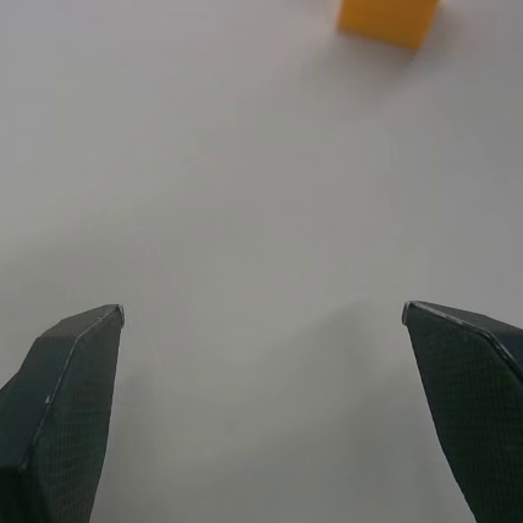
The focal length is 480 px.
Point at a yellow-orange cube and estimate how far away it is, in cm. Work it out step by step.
Pixel: (395, 16)
Edge pixels: (339, 18), (431, 18)
Span in pixels = 431 - 339 = 92 px
True span ≈ 3.1 cm
Distance from the camera = focal length · true span / span in pixels = 480 · 3.1 / 92 = 16.2 cm
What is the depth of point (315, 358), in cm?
11.0
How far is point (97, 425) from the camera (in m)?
0.08
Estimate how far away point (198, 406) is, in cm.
10.7
